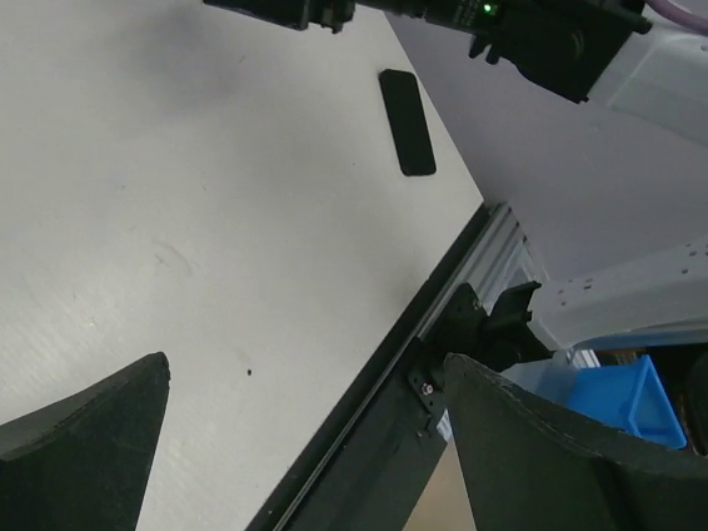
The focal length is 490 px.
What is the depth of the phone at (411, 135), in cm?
67.3
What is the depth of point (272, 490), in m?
0.466
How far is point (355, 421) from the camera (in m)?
0.548
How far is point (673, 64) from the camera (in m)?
0.306
